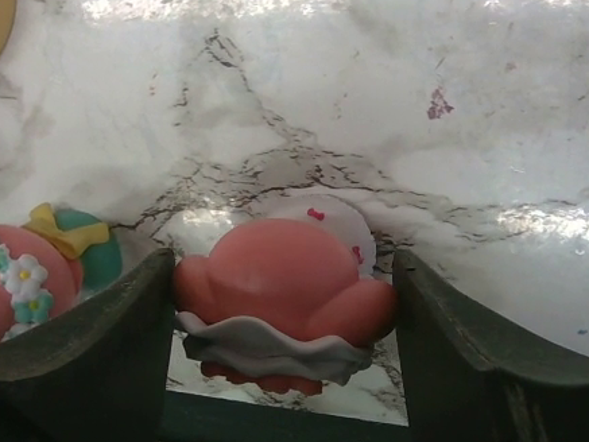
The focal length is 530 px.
I want to know how far the point at x=136, y=49 is from the camera. Reply in plain English. About 0.170m.
Which is closer: the point at x=558, y=11, the point at x=28, y=229? Reply in plain English. The nearer one is the point at x=558, y=11.
What's the depth of the point at x=47, y=201 in this frame? Reply in plain English. That's 0.193m.
I want to know how far the point at x=414, y=408 is from the camera. Reply in plain English. I'd estimate 0.127m.
Please tell me the depth of the point at x=282, y=359 as seen from the camera. Reply in plain English. Looks like 0.125m.
